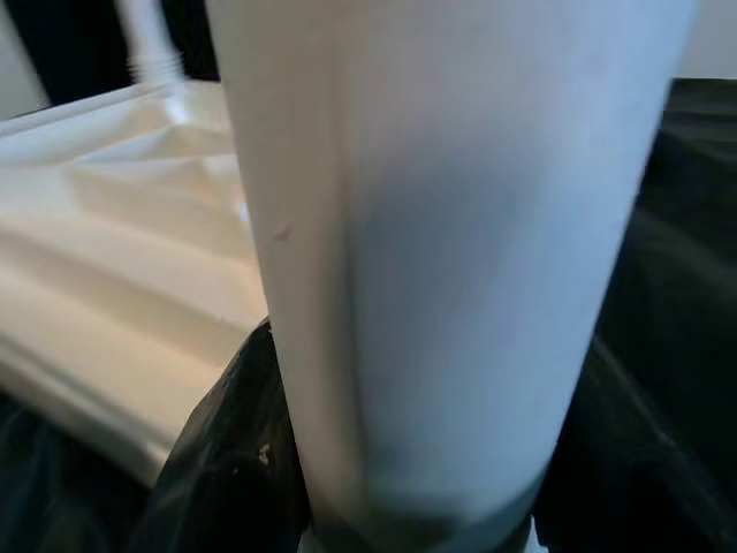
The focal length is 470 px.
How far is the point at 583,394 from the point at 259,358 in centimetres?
4.4

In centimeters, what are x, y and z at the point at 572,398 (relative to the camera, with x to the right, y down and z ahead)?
(2.7, 1.6, 6.1)

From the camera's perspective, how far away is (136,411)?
136 mm

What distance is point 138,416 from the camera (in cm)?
13.5

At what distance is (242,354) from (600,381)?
50 mm

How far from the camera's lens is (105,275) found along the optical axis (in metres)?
0.18

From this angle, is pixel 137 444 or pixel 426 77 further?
pixel 137 444

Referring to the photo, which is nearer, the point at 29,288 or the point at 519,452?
the point at 519,452

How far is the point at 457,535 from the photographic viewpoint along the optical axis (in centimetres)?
5.9

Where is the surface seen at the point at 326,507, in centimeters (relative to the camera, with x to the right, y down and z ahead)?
(-0.5, 3.1, 6.2)

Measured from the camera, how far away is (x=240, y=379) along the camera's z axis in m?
0.06

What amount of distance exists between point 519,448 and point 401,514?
0.055 ft

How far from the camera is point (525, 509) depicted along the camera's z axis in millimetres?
62

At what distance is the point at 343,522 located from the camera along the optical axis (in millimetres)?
61

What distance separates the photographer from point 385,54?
43 millimetres

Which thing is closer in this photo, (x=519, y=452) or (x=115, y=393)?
(x=519, y=452)

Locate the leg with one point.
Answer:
[438, 229]
